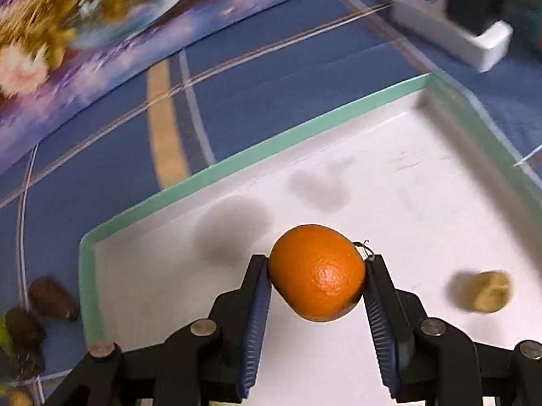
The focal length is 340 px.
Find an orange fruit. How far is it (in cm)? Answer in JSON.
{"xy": [316, 267], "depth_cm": 10.2}
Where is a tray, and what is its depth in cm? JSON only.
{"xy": [404, 168], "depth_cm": 22.6}
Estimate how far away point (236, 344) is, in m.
0.074
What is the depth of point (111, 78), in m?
0.337
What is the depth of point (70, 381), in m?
0.052
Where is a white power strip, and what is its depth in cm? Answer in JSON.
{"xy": [420, 5], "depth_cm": 28.0}
